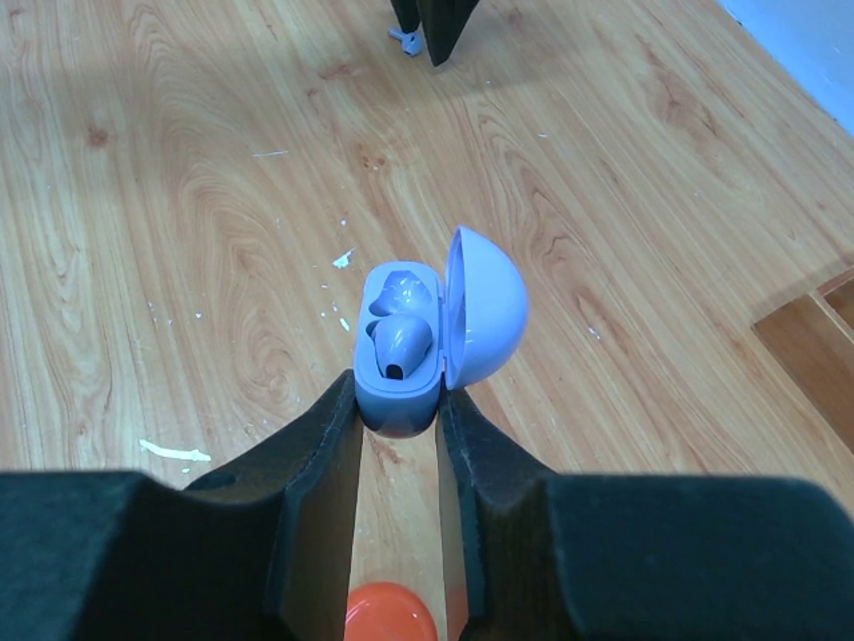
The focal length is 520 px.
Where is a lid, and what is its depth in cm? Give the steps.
Pixel: (485, 287)
Opposite edges: (483, 378), (488, 241)
Apparent span = √((488 − 483)² + (378 − 241)²) = 137 px
True span ≈ 3.3 cm
Distance from the camera = focal length × true span ÷ apparent span = 520 × 3.3 ÷ 137 = 12.5 cm
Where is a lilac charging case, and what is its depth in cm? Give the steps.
Pixel: (475, 317)
Opposite edges: (356, 384), (509, 259)
Apparent span = √((509 − 356)² + (384 − 259)²) = 198 px
True span ≈ 4.6 cm
Distance from the camera = focal length × true span ÷ apparent span = 520 × 4.6 ÷ 198 = 12.1 cm
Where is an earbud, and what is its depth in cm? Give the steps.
Pixel: (402, 337)
Opposite edges: (401, 314), (401, 379)
Apparent span = 379 − 314 = 65 px
True span ≈ 1.5 cm
Distance from the camera = focal length × true span ÷ apparent span = 520 × 1.5 ÷ 65 = 12.0 cm
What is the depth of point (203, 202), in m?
0.313
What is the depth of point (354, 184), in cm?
33.9
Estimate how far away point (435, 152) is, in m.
0.365
